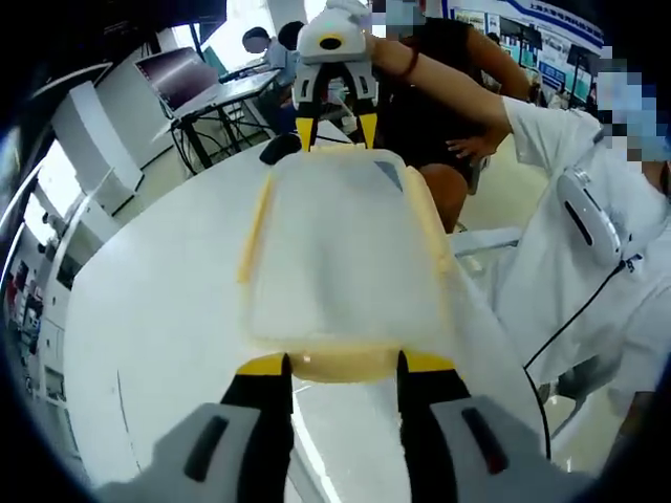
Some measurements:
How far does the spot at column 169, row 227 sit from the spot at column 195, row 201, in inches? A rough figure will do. 3 inches
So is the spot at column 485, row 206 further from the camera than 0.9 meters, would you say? yes
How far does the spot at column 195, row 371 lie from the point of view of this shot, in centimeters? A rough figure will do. 20 centimeters
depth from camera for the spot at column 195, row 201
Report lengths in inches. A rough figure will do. 15 inches
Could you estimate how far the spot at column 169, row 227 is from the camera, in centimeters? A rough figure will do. 36 centimeters
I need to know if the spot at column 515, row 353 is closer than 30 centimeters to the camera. yes
